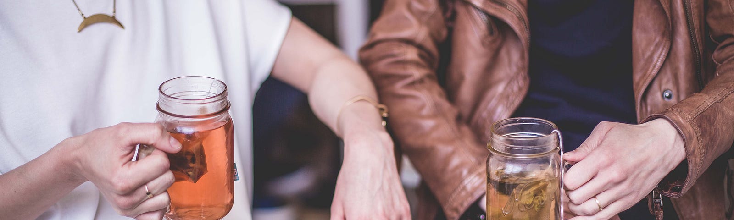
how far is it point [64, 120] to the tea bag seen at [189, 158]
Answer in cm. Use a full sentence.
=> A straight line from point [64, 120] to the tea bag seen at [189, 158] would be 21.9 cm long.
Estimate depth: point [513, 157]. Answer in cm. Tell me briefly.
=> Point [513, 157] lies at roughly 68.4 cm from the camera.
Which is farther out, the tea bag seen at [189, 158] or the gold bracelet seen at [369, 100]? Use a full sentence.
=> For the tea bag seen at [189, 158] versus the gold bracelet seen at [369, 100], the deeper object is the gold bracelet.
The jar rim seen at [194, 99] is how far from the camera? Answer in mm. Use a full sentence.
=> In camera coordinates, the jar rim seen at [194, 99] has a depth of 721 mm.
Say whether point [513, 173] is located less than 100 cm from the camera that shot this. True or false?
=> true
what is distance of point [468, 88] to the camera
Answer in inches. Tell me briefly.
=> Measured from the camera, point [468, 88] is 41.5 in away.
